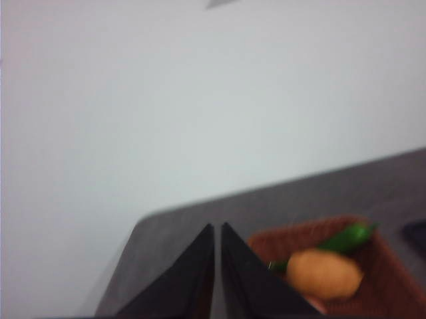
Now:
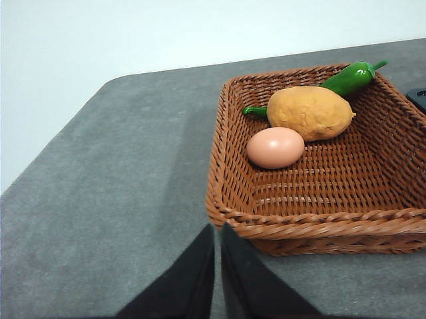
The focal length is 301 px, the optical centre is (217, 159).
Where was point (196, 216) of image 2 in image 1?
out of view
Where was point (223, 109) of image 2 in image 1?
hidden
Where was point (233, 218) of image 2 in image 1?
out of view
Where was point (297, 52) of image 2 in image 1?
[299, 177]
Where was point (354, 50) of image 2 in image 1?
[348, 171]
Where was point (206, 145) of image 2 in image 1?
hidden
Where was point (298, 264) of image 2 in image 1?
out of view
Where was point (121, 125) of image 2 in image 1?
hidden
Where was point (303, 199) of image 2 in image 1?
out of view
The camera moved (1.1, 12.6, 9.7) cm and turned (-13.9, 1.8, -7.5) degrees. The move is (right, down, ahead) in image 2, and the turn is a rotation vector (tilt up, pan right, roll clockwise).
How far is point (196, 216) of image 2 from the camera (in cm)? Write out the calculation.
Match in image 1: out of view, so can't triangulate
Estimated depth ≈ 29.6 cm
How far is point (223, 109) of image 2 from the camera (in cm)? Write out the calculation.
Match in image 1: hidden, so can't triangulate
Estimated depth ≈ 34.8 cm
